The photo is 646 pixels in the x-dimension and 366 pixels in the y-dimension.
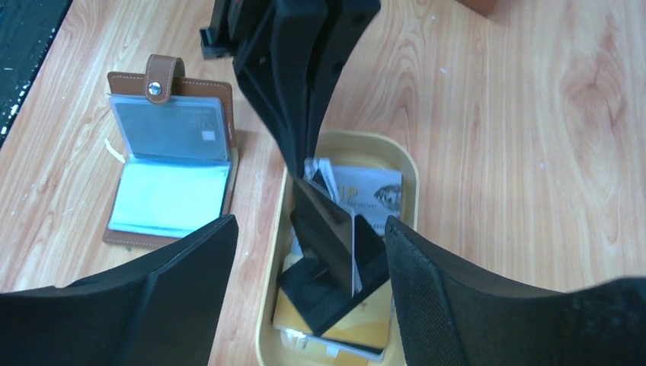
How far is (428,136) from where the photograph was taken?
0.301 meters

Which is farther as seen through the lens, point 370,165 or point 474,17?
point 474,17

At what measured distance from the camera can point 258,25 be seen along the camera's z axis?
0.511ft

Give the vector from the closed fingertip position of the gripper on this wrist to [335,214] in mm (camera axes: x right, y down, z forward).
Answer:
(15, 0, 46)

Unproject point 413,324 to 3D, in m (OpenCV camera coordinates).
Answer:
(0.030, 0.045, 0.103)

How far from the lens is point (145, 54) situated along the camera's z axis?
1.112ft

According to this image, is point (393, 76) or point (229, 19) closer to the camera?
point (229, 19)

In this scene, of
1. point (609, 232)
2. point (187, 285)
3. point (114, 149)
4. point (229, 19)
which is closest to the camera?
point (187, 285)

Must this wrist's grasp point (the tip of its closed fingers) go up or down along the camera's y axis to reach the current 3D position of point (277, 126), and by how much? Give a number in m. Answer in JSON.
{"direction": "up", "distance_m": 0.056}

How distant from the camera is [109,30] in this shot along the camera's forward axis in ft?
1.148

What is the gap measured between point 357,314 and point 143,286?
198 millimetres

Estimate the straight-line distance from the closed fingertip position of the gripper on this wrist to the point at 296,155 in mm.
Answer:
70

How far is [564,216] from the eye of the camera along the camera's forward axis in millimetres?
275

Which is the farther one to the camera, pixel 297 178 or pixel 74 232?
pixel 74 232

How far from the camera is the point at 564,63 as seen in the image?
1.048 ft

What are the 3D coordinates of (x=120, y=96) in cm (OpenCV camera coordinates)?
(-16.0, -6.8, 26.2)

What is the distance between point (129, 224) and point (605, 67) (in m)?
0.465

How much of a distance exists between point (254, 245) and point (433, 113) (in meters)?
0.202

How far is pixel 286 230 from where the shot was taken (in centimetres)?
26.1

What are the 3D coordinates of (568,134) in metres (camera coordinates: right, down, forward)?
(0.228, -0.043, 0.297)

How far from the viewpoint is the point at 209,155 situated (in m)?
0.285

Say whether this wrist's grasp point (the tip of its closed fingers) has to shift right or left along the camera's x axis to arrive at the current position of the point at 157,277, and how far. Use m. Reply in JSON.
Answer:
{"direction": "left", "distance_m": 0.034}

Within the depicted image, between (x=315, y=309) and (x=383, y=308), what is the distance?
0.051 meters

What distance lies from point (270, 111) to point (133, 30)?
0.242m

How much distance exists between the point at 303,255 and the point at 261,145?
0.110 meters

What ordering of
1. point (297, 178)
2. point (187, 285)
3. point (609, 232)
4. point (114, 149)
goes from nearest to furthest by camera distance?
point (187, 285)
point (297, 178)
point (609, 232)
point (114, 149)

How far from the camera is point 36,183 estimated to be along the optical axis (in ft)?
0.986
